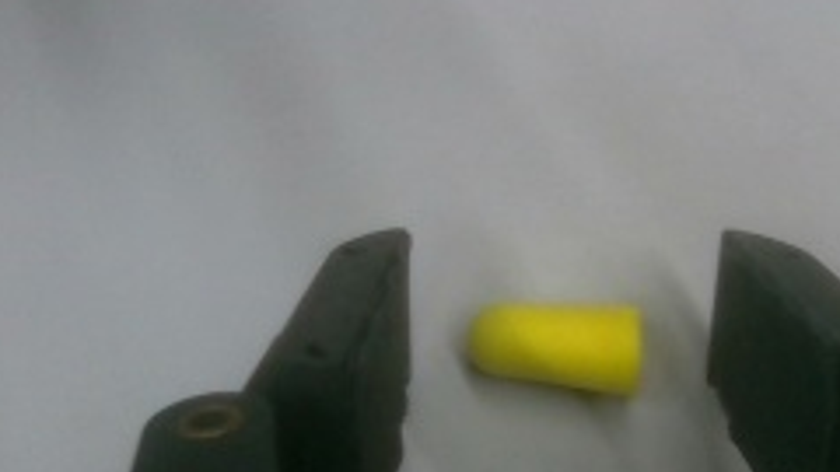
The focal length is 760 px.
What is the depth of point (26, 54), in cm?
14.5
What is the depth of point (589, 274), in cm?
11.8
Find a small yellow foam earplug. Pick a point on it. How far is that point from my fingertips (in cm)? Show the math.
Where the fingertips would meet: pixel (552, 278), depth ≈ 11.2 cm
Small yellow foam earplug: pixel (558, 347), depth ≈ 10.2 cm
Forward = object depth − fingertip depth = 10.2 − 11.2 = -1.0 cm
Right of the fingertips ≈ 0.0 cm
Down from the fingertips ≈ 0.9 cm
Straight-line distance = √(forward² + right² + down²) = √((-1.0)² + 0.0² + 0.9²) = 1.3 cm
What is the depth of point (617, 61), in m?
0.135
